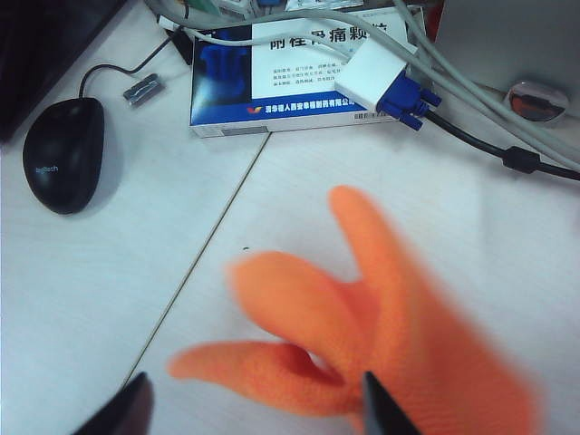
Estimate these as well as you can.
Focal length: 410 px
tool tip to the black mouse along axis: 26 cm.
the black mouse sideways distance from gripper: Left by 19 cm.
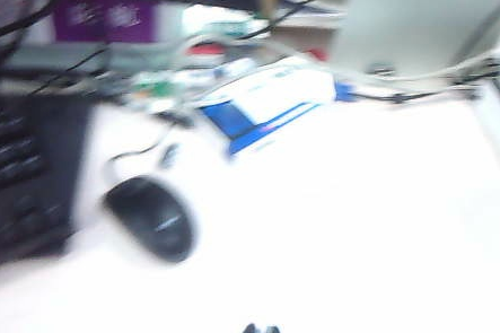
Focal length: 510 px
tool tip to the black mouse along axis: 33 cm.
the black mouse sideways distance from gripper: Left by 15 cm.
